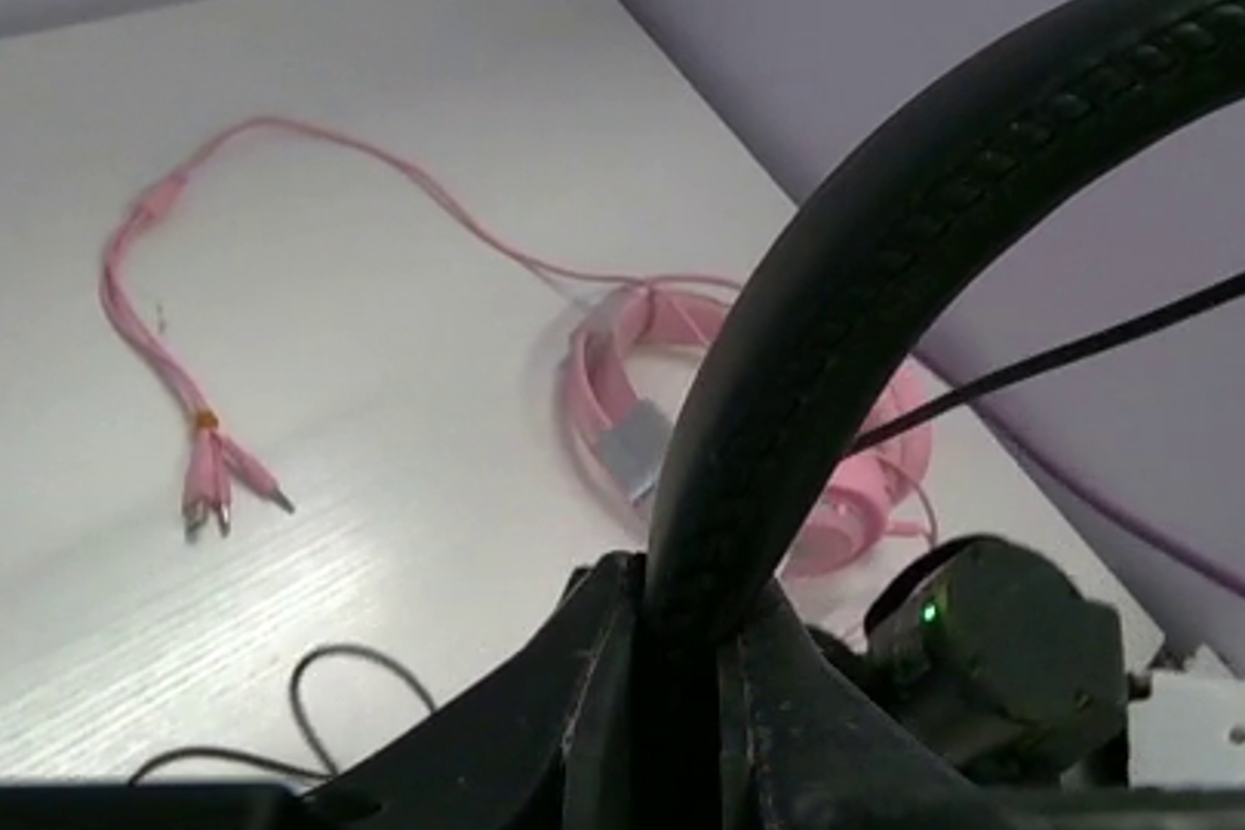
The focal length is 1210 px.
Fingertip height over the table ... 427 millimeters
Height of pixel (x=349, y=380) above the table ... 0 millimeters
